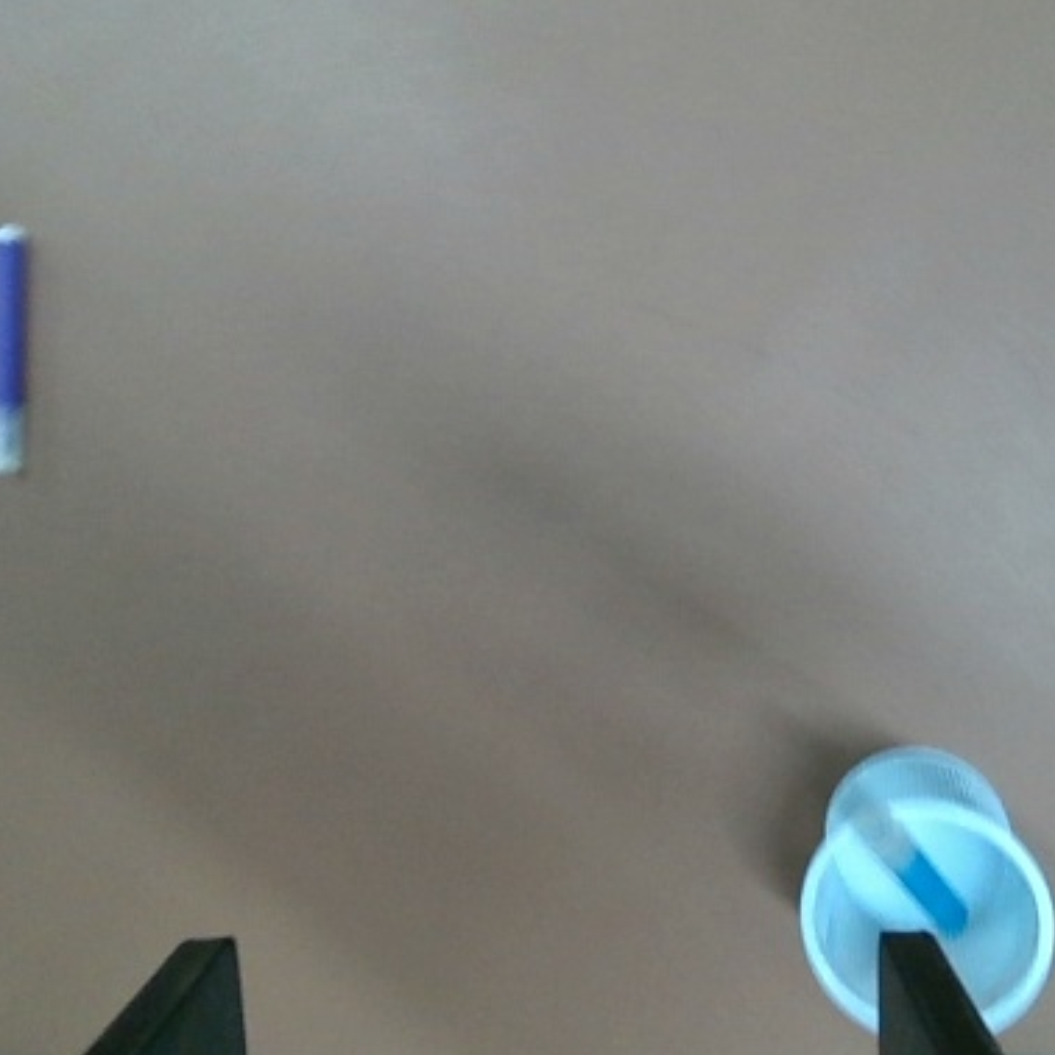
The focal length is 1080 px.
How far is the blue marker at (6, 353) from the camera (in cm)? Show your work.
Physical span ~ 13.4 cm
Edges: (6, 227), (6, 473)
Span in the image = 473 - 227 = 246 px
Distance = focal length * physical span / span in the image = 1080 * 13.4 / 246 = 58.8 cm
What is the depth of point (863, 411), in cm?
48.4
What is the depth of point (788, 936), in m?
0.500
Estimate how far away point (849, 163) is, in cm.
48.2
